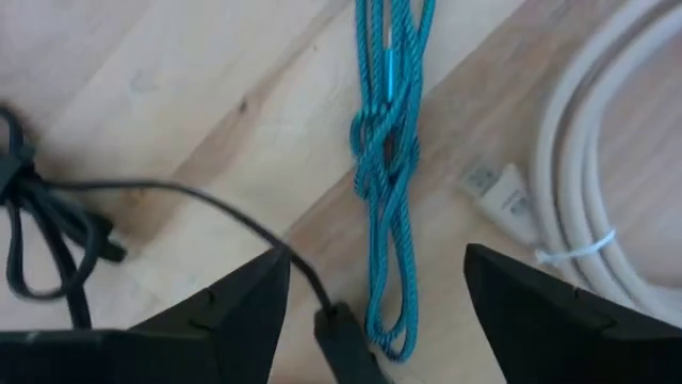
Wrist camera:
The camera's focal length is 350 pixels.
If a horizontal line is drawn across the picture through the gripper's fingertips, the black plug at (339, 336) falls below it.
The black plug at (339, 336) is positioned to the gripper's left.
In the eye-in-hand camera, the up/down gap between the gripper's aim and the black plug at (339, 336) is 40 millimeters down.
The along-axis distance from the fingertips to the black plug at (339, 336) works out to 8 millimeters.
